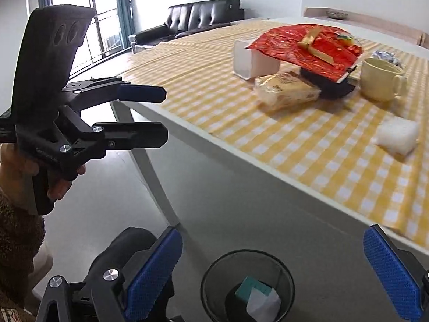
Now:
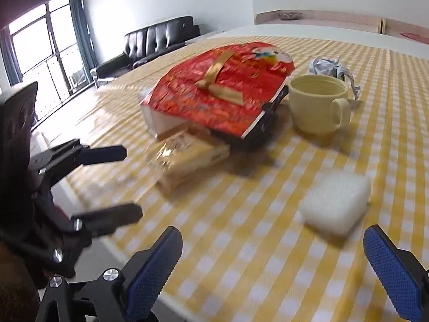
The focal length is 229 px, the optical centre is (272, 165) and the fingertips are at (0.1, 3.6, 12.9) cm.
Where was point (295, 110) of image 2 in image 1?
[367, 78]
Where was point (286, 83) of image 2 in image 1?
[358, 60]
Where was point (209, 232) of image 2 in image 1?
[312, 138]
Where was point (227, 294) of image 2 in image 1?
[331, 175]
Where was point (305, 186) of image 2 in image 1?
[374, 125]
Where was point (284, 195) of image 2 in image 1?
[361, 127]
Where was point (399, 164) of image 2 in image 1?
out of view
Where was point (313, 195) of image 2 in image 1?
[385, 125]
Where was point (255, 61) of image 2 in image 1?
[337, 39]
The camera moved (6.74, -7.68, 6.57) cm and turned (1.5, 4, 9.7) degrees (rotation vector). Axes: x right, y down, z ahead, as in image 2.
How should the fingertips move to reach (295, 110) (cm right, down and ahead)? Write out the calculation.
Match in image 1: (367, 78)
Lens distortion: too large to triangulate
Estimated depth ≈ 24.2 cm
Right of the camera = (x - centre x) * depth / focal length = (295 - 272) * 24.2 / 229 = 2.4 cm
Down from the camera = (y - centre y) * depth / focal length = (110 - 165) * 24.2 / 229 = -5.8 cm
From the fingertips = (right, down, depth) - fingertips = (2.4, -5.8, 24.2) - (0.1, 3.6, 12.9) = (2.3, -9.4, 11.3) cm
Between the fingers? no
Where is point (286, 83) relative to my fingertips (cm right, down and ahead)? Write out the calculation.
Match in image 1: (358, 60)
Lens distortion: too large to triangulate
Estimated depth ≈ 26.3 cm
Right of the camera ≈ 1.7 cm
Down from the camera ≈ -9.9 cm
From the fingertips = (right, down, depth) - fingertips = (1.7, -9.9, 26.3) - (0.1, 3.6, 12.9) = (1.6, -13.5, 13.4) cm
Between the fingers? no
